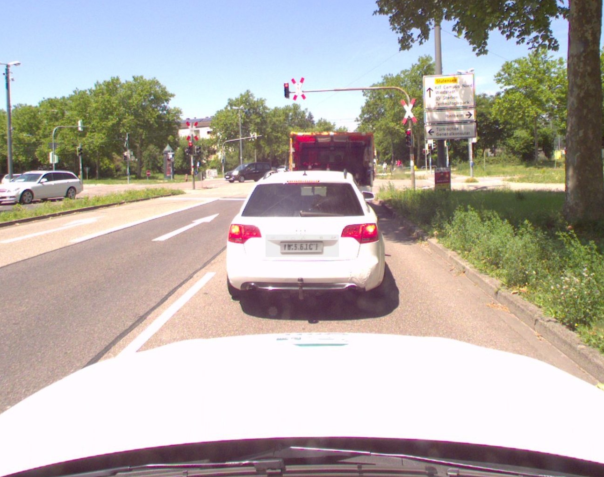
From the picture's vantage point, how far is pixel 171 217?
44.5ft

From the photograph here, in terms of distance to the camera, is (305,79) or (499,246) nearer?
(499,246)

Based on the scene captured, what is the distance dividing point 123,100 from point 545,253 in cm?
7031

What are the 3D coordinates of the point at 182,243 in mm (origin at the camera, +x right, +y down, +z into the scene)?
(-2338, 55, 9033)

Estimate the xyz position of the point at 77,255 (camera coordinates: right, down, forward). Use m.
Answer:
(-3.94, 0.25, 8.17)

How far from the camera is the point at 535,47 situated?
1127cm

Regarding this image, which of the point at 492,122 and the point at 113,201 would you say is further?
the point at 492,122

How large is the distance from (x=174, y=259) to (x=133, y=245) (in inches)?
74.8

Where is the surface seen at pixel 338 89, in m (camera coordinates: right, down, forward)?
(2.01, -8.10, 23.99)

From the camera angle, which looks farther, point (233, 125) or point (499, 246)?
point (233, 125)

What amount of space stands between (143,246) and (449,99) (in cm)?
1372

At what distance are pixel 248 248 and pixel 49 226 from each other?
971 centimetres

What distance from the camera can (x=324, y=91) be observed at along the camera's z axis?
24.3 metres

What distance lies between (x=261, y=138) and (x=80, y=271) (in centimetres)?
7351

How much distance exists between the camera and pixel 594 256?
4.85 m

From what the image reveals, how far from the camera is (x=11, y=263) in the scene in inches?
290

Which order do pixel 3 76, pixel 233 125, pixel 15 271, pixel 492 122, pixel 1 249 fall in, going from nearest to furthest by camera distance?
pixel 15 271, pixel 1 249, pixel 3 76, pixel 492 122, pixel 233 125

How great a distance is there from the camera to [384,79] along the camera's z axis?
66903 mm

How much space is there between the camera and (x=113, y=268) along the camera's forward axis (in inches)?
272

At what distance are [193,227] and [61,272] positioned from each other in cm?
467

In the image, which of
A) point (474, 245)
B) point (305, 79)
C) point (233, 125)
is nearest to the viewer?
point (474, 245)

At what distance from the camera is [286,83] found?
81.2 feet

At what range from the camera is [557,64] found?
4771 centimetres
